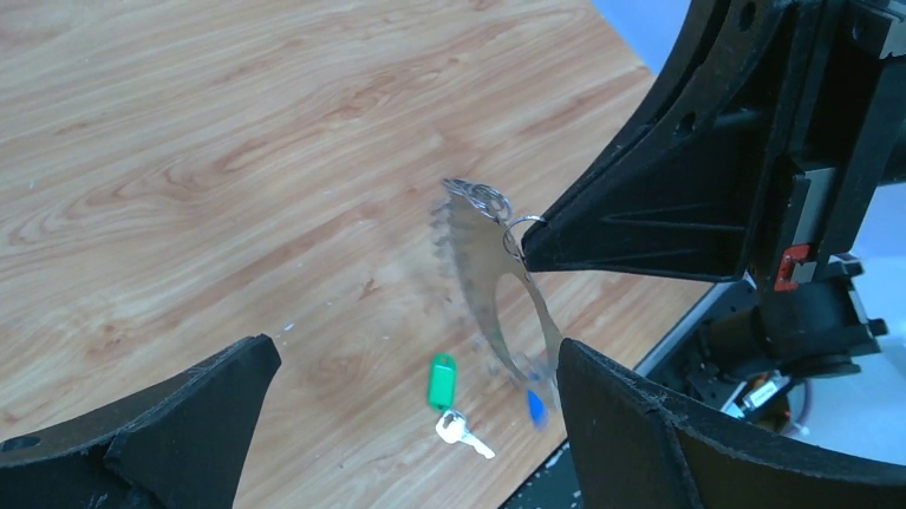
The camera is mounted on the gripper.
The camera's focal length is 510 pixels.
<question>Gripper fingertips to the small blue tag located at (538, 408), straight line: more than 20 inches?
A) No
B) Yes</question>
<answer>A</answer>
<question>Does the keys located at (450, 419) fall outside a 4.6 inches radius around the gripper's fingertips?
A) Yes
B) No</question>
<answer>A</answer>
